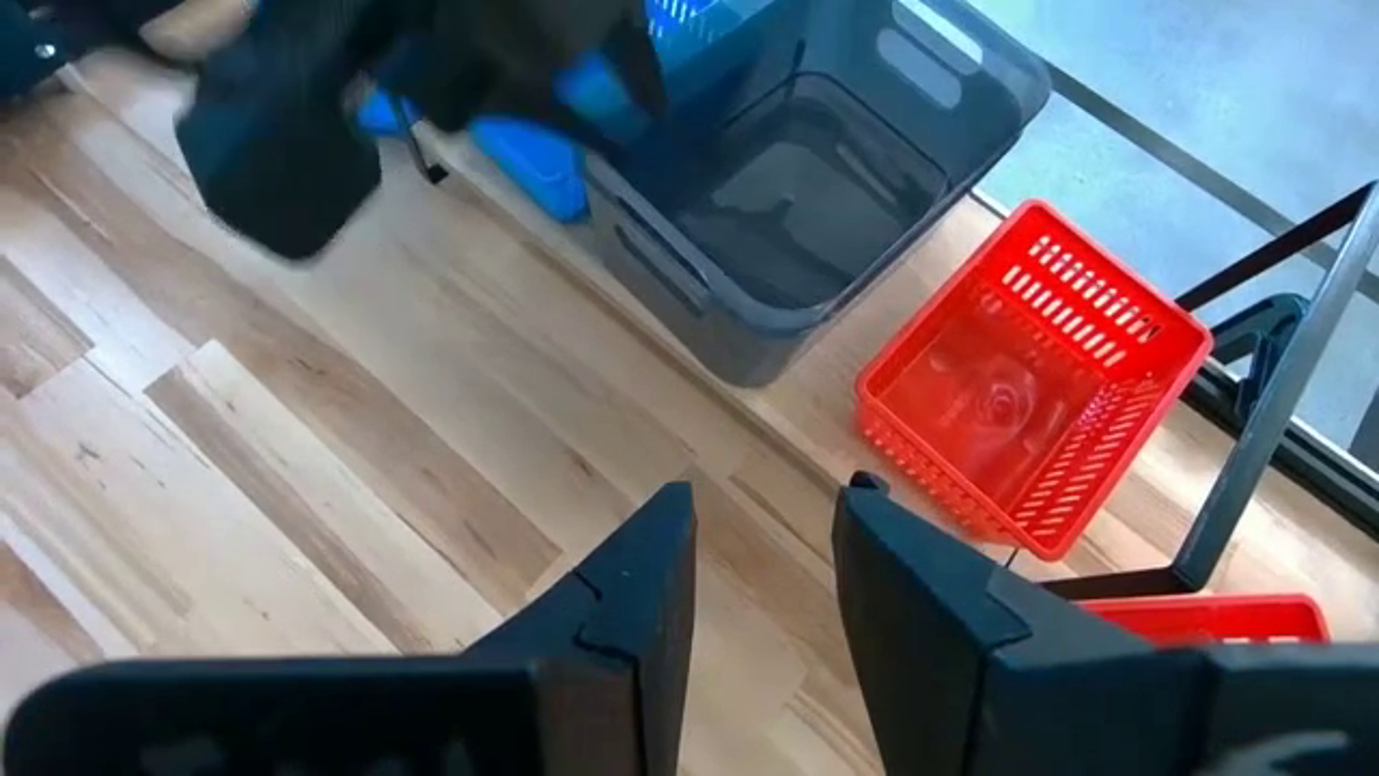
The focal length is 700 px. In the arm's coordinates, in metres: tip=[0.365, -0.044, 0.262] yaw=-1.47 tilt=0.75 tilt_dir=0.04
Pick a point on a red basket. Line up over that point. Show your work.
Red basket: at (1035, 399)
Where the gripper would land: (694, 624)
Gap right in the picture ≈ 0.191 m
Gap up in the picture ≈ 0.119 m
Picture right, in the arm's axes = (cos(yaw), sin(yaw)) = (cos(-1.47), sin(-1.47)) = (0.101, -0.995)
Picture up, in the arm's axes = (-sin(yaw), cos(yaw)) = (0.995, 0.101)
Move = gap right × picture right + gap up × picture up = 0.191 × (0.101, -0.995) + 0.119 × (0.995, 0.101) = (0.138, -0.178) m
New position = tip + move = (0.365, -0.044) + (0.138, -0.178) = (0.503, -0.222) m
Distance to move = √(0.138² + (-0.178)²) = 0.225 m
Lined up before the move (within 0.02 m)? 0.225 ≥ 0.02, so no
